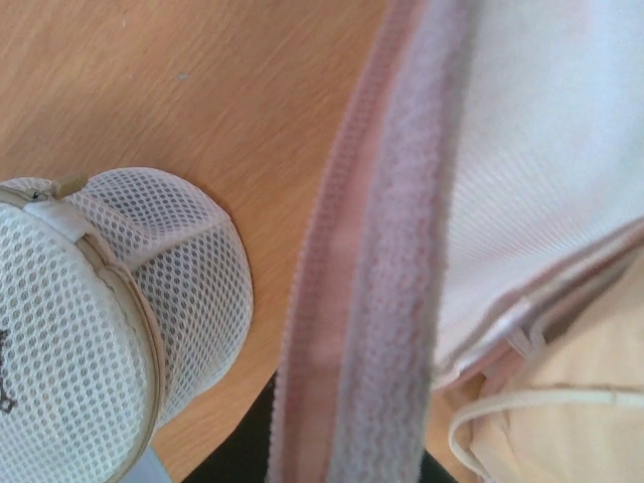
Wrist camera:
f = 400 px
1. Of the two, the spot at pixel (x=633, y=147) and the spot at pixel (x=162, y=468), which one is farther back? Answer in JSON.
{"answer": "spot at pixel (x=162, y=468)"}
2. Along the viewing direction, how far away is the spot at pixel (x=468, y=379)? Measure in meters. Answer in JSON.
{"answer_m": 0.201}
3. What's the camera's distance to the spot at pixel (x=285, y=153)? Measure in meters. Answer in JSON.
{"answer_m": 0.227}
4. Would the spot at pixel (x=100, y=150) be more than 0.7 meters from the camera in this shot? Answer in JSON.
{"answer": false}
